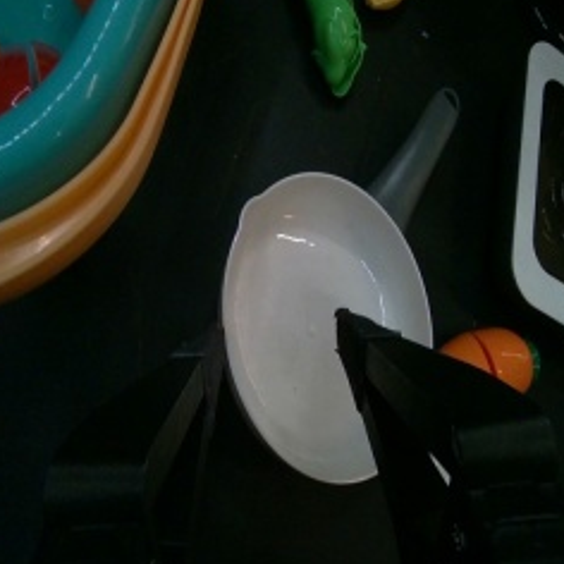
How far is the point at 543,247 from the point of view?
266 mm

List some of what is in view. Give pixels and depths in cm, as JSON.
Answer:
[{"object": "green vegetable", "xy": [335, 27], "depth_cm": 25.1}, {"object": "white frying pan", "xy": [314, 290], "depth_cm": 23.0}]

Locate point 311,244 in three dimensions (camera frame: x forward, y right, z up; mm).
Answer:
(234, 18, 17)

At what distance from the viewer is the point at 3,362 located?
0.19m

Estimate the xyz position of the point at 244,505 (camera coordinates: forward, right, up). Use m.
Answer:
(0.211, -0.021, -0.094)

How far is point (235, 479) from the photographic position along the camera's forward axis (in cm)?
21.2

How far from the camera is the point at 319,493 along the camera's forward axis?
0.737 ft

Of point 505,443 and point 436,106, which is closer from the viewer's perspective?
point 505,443

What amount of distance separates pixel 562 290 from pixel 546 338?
3.9cm

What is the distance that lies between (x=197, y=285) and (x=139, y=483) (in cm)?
15.7

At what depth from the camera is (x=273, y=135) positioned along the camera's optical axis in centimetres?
25.0

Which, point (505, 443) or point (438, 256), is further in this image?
point (438, 256)

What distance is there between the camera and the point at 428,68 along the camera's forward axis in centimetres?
29.6

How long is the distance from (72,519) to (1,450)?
155 millimetres

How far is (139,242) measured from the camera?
21.6cm

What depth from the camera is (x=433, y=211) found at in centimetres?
27.9

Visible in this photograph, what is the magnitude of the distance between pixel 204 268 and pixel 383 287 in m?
0.11

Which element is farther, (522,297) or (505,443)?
(522,297)
